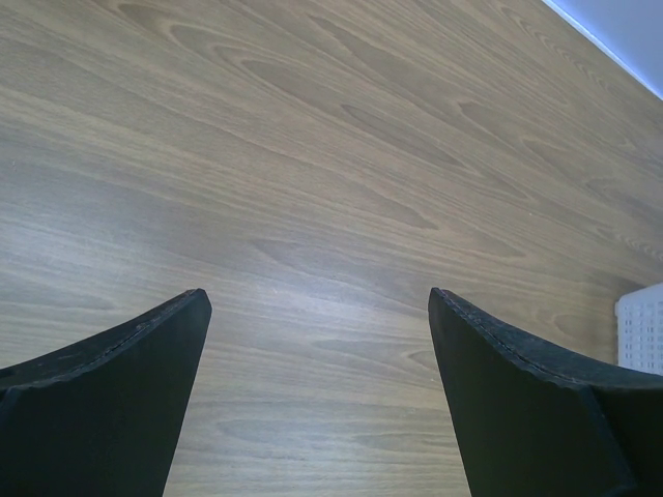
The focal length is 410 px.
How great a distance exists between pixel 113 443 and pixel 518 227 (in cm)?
46.9

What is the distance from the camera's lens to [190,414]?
0.275 meters

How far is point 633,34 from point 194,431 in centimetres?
79.8

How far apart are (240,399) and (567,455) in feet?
0.858

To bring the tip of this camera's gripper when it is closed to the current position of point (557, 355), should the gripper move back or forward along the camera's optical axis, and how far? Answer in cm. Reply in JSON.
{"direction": "back", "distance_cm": 6.4}

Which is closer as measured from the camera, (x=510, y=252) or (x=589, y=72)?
(x=510, y=252)

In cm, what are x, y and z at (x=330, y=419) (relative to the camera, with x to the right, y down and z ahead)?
(-0.3, 13.3, 32.4)

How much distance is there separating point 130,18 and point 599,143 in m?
0.610

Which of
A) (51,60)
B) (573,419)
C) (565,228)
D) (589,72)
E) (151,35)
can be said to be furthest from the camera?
(589,72)

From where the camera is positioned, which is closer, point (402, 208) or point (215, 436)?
point (215, 436)

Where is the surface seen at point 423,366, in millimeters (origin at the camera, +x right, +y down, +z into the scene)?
(82, 104, 375)

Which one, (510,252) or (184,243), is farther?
(510,252)

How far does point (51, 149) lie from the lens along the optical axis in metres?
0.259

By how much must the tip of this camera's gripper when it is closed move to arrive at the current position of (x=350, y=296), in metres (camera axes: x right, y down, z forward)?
(0.020, 0.020, 0.200)

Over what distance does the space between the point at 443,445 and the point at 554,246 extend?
0.923ft

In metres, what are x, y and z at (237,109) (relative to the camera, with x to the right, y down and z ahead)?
(-0.077, -0.116, 0.324)

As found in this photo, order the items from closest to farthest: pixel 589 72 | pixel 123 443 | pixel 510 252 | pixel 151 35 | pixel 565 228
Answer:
pixel 123 443 < pixel 151 35 < pixel 510 252 < pixel 565 228 < pixel 589 72

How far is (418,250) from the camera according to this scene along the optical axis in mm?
392

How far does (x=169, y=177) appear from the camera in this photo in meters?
0.291

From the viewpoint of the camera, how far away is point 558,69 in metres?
0.560

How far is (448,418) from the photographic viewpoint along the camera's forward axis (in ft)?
1.249

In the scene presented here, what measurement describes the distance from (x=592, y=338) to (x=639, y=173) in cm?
30.5

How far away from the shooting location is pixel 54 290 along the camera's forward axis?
24.9 cm

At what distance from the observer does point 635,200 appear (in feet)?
2.005

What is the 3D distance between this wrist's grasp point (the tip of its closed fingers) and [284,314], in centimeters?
17.5

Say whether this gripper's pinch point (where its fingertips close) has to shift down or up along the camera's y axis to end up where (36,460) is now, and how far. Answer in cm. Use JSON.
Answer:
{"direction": "down", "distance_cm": 1.8}

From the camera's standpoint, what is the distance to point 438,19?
1.491ft
